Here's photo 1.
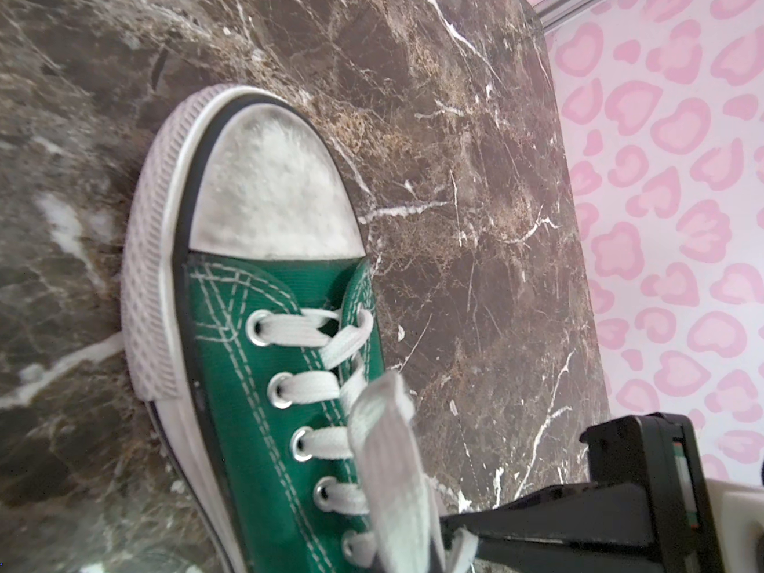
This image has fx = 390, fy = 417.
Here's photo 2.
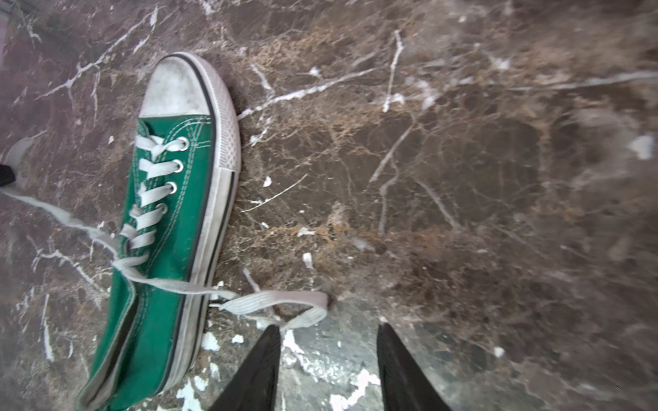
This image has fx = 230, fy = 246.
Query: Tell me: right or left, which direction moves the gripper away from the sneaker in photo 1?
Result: right
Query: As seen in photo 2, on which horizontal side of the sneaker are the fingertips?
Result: right
